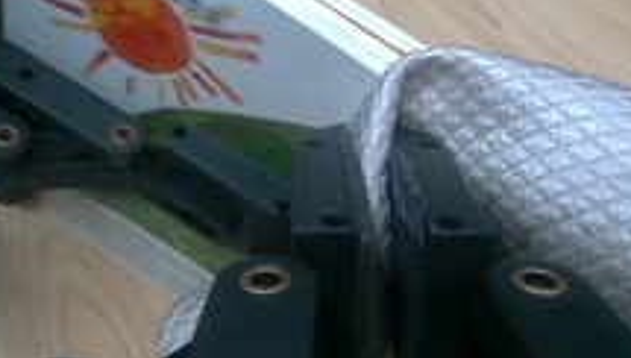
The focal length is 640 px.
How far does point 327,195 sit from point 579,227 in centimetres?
3.8

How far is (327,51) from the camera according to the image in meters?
0.099

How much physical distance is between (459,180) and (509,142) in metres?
0.018

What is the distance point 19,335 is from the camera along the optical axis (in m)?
0.245

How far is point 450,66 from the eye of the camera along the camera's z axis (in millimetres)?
100

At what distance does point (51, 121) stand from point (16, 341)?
0.509 feet

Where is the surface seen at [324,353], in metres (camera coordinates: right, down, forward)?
(0.001, 0.022, 0.081)

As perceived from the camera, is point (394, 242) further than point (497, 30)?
No

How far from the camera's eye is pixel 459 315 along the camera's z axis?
7.9cm

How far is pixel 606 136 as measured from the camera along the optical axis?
0.097 m

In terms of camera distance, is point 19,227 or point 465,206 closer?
point 465,206

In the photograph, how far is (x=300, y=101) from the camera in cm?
11.0

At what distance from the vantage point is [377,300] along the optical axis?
0.089m

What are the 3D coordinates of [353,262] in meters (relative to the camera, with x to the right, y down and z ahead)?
(0.005, 0.010, 0.079)

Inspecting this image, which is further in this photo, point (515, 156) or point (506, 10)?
point (506, 10)

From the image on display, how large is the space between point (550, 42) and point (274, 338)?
35.9 cm

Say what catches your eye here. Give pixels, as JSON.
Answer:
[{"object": "stiff sun-printed white board book", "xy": [165, 22]}]

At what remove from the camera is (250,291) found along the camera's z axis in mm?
71
